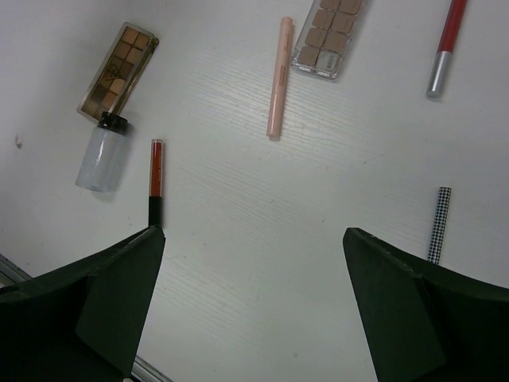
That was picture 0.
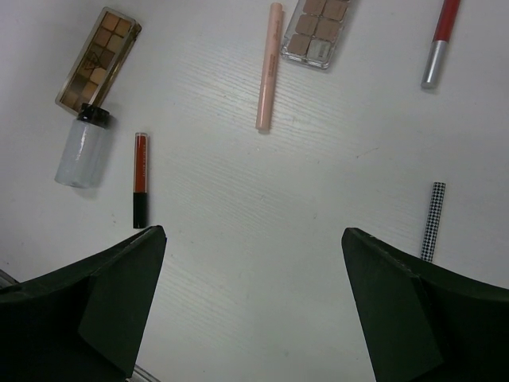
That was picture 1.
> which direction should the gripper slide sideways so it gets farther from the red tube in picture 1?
left
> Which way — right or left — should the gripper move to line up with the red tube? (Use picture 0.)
right
